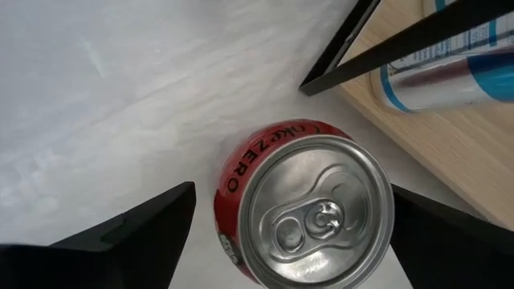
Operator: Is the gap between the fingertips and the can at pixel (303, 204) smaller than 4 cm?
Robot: yes
